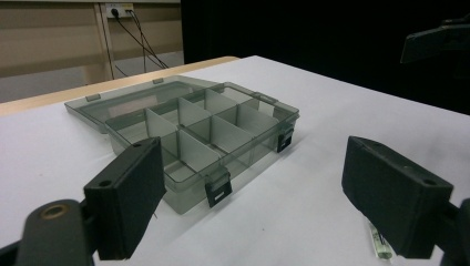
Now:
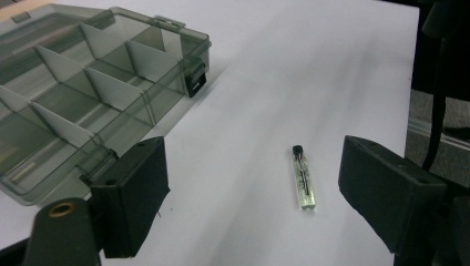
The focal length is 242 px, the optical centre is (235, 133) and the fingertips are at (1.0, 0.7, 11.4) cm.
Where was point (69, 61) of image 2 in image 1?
[199, 109]
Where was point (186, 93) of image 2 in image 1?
[275, 149]
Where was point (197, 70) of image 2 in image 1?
[288, 132]
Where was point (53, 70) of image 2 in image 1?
[181, 115]
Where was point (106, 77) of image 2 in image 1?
[227, 123]
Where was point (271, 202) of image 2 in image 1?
[348, 244]
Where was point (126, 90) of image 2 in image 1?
[239, 134]
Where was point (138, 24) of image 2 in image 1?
[242, 95]
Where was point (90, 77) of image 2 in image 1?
[212, 122]
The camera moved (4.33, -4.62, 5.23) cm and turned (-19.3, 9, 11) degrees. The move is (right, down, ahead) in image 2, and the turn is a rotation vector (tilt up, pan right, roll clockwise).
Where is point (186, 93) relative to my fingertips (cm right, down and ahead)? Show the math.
In image 1: (275, 149)
Lens distortion: small
Corrected for the turn = (275, 149) rotated by (19.3, -9, -11) degrees = (232, 62)
Parallax in x = 232 - 186 = 46 px
Pixels from centre = 232 - 235 = -3 px
Depth = (focal length * move right - pixels from centre * move ahead) / parallax = (242 * 4.33 - (-3) * 5.23) / 46 = (1047.86 - (-15.69)) / 46 = 1063.55 / 46 = 23.1 cm
Right of the camera = (x - centre x) * depth / focal length = (186 - 235) * 23.1 / 242 = -4.7 cm
Down from the camera = (y - centre y) * depth / focal length = (93 - 133) * 23.1 / 242 = -3.8 cm
From the fingertips = (right, down, depth) - fingertips = (-4.7, -3.8, 23.1) - (1.0, 0.7, 11.4) = (-5.7, -4.5, 11.7) cm
Between the fingers? no
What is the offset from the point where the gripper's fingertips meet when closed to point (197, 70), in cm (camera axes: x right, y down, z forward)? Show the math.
In image 1: (288, 132)
Lens distortion: small
Corrected for the turn = (288, 132) rotated by (19.3, -9, -11) degrees = (242, 41)
Parallax in x = 242 - 197 = 45 px
Pixels from centre = 242 - 235 = 7 px
Depth = (focal length * move right - pixels from centre * move ahead) / parallax = (242 * 4.33 - 7 * 5.23) / 45 = (1047.86 - 36.61) / 45 = 1011.25 / 45 = 22.5 cm
Right of the camera = (x - centre x) * depth / focal length = (197 - 235) * 22.5 / 242 = -3.5 cm
Down from the camera = (y - centre y) * depth / focal length = (70 - 133) * 22.5 / 242 = -5.9 cm
From the fingertips = (right, down, depth) - fingertips = (-3.5, -5.9, 22.5) - (1.0, 0.7, 11.4) = (-4.5, -6.6, 11.1) cm
Between the fingers? no
